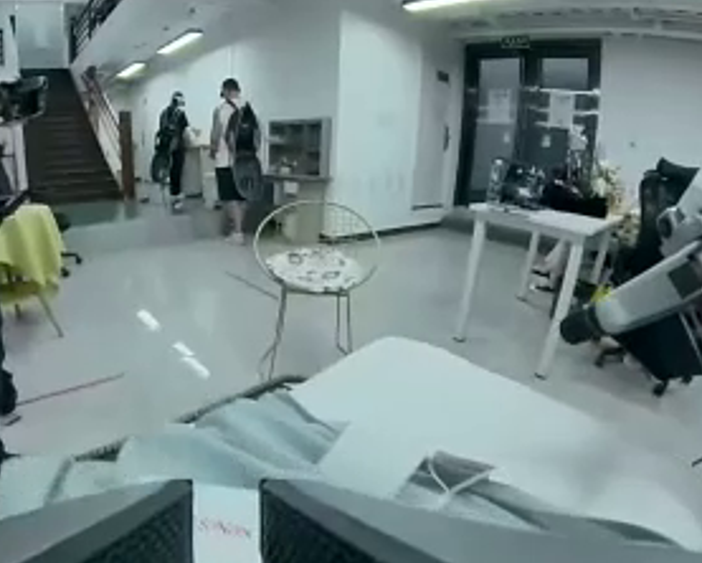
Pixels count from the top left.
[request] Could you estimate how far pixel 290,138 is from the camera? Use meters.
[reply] 4.100
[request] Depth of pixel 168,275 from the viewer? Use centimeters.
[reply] 275.8
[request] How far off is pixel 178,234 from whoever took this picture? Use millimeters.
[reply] 3766
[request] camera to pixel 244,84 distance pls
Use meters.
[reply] 4.415
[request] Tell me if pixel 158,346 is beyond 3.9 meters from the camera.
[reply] No
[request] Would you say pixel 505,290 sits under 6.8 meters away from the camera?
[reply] Yes
